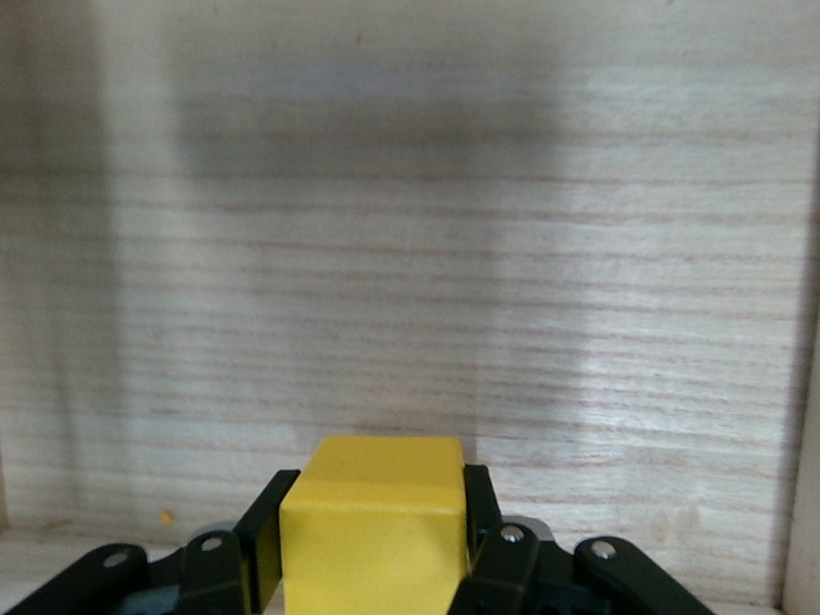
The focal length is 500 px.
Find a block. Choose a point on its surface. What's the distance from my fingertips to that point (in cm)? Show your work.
Where the fingertips would meet: pixel (380, 490), depth ≈ 16.4 cm
Block: pixel (374, 513), depth ≈ 12.5 cm
Ahead = object depth − fingertip depth = 12.5 − 16.4 = -3.9 cm
Right of the fingertips ≈ 0.1 cm
Down from the fingertips ≈ -0.8 cm
Distance = √(ahead² + right² + down²) = √((-3.9)² + 0.1² + (-0.8)²) = 4.0 cm
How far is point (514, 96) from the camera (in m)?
0.161
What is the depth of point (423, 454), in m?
0.156
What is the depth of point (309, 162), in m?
0.172
